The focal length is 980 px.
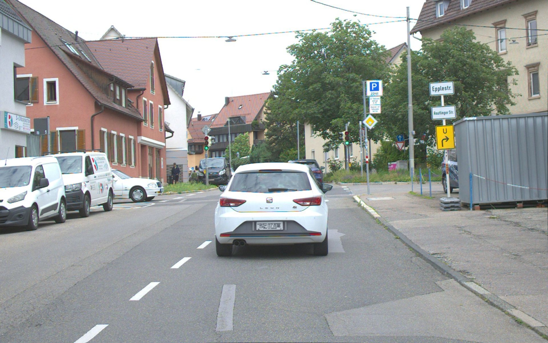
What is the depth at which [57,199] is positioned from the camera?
2502 cm

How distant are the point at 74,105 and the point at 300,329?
41.3 meters

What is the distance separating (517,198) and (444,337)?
50.1ft

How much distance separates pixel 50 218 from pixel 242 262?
11121 mm

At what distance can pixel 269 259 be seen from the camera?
15.0 metres

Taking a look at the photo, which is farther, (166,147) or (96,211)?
(166,147)

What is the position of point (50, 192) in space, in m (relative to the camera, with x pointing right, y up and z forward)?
(-5.56, -0.61, 24.50)

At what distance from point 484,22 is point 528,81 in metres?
6.29

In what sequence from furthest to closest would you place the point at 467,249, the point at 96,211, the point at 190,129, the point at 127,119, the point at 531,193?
the point at 190,129 > the point at 127,119 > the point at 96,211 > the point at 531,193 > the point at 467,249

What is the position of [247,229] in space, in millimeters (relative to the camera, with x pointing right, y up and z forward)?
(-353, -871, 14049)

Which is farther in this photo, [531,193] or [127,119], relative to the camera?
[127,119]

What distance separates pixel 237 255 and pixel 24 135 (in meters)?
22.4

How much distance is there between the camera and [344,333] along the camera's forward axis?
864 cm

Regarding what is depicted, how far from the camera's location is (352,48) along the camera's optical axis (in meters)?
65.2

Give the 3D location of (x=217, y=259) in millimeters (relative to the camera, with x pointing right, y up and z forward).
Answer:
(-847, -1401, 15157)

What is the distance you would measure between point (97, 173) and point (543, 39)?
41.3 metres

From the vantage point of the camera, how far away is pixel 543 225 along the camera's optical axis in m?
19.2

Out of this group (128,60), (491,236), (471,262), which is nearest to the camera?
(471,262)

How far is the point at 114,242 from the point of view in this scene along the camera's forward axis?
19.0 metres

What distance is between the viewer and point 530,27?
6316 centimetres

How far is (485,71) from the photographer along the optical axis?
173 ft

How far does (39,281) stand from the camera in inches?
505

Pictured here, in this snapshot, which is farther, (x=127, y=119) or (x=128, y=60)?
(x=128, y=60)
